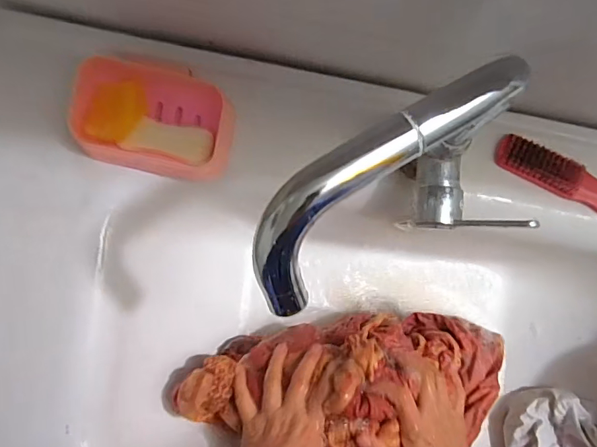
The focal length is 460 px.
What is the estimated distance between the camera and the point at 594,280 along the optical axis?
48.6cm

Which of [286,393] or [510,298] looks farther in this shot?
[510,298]

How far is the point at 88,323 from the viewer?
0.445 metres

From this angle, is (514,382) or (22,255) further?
(514,382)

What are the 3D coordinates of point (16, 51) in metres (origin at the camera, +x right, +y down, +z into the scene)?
(-0.230, -0.139, 0.441)

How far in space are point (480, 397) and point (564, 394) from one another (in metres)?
0.113

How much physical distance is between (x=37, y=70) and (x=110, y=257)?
0.167m

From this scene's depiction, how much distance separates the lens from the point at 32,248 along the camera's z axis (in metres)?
0.439

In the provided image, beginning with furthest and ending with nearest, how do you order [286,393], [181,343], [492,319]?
[492,319] → [181,343] → [286,393]

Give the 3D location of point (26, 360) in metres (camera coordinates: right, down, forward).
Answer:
(-0.238, 0.125, 0.434)

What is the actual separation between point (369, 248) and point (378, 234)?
21mm

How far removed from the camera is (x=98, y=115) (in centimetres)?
43.0

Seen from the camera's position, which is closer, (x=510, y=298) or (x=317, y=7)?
(x=317, y=7)

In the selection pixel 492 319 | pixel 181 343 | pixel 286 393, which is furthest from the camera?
pixel 492 319

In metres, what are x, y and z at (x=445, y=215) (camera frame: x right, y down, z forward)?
(0.128, -0.006, 0.389)

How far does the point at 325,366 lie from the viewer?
443 millimetres

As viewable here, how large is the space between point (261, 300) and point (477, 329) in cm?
25.4

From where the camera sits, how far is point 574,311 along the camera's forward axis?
50.4 centimetres

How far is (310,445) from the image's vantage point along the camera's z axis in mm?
405

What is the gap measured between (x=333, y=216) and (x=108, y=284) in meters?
0.252

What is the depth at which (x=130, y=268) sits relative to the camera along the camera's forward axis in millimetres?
457

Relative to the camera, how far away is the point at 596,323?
48.6cm

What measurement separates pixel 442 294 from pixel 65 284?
40.6cm
